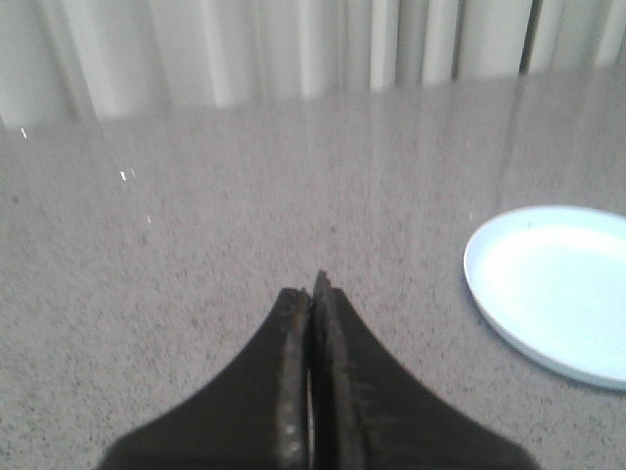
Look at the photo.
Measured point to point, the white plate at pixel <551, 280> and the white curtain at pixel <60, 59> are 68.2 cm apart.
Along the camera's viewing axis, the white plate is 38.6 cm out.
